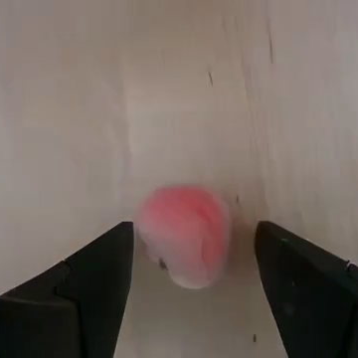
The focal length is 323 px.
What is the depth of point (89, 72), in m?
0.129
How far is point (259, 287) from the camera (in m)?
0.108
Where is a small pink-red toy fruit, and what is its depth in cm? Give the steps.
Pixel: (186, 237)
Edge pixels: (182, 185), (182, 287)
Size in the image = 287 − 185 = 102 px
Actual size ≈ 3.3 cm
Depth = focal length × actual size ÷ size in the image = 323 × 3.3 ÷ 102 = 10.4 cm
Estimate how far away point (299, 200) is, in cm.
11.1
